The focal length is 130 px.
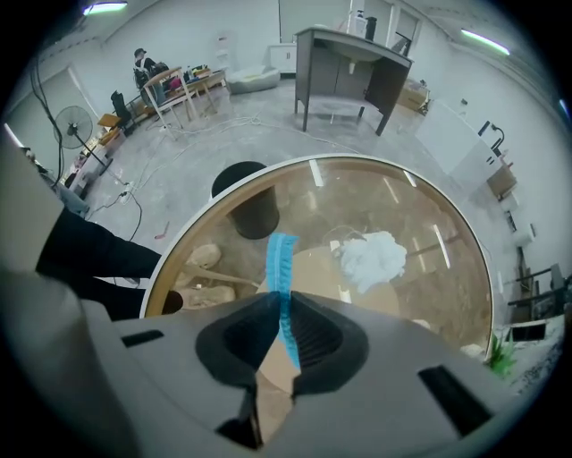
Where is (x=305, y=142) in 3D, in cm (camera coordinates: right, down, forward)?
(14.5, -59.4, 86.4)

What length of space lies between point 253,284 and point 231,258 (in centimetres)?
14.5

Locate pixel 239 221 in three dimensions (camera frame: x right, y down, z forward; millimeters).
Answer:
(-159, -17, 465)

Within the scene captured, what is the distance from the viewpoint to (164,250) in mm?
566

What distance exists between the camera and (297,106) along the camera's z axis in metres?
1.031

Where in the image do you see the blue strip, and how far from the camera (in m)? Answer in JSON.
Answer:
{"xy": [283, 264], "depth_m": 0.113}

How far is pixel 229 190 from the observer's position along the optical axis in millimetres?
155

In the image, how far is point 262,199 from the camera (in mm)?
405

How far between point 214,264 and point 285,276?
1.694 feet

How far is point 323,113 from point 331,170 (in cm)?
142.9

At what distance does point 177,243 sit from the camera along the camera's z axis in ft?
0.420

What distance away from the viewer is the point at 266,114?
43.40 inches

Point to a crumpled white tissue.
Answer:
[374, 258]

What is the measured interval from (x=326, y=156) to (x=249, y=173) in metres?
0.373

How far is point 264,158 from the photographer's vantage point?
2.620ft

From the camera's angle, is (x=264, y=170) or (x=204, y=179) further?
(x=204, y=179)

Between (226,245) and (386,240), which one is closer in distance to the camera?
(386,240)

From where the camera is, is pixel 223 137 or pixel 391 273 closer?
pixel 391 273

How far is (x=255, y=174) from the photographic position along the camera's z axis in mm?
164
